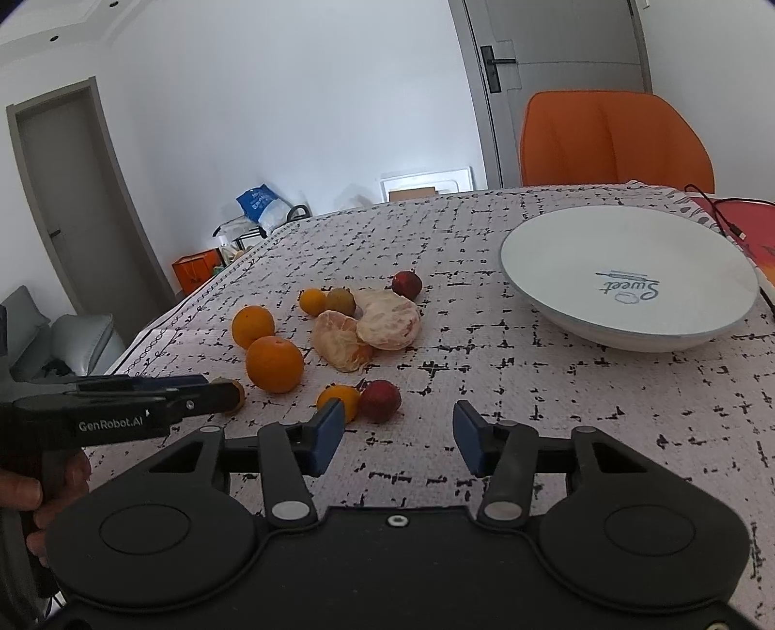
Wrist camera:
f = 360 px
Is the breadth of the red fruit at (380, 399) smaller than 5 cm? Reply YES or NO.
YES
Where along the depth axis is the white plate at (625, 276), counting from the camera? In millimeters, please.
About 250 mm
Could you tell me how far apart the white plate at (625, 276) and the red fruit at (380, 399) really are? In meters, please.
About 0.216 m
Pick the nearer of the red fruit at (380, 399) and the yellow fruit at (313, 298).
The red fruit
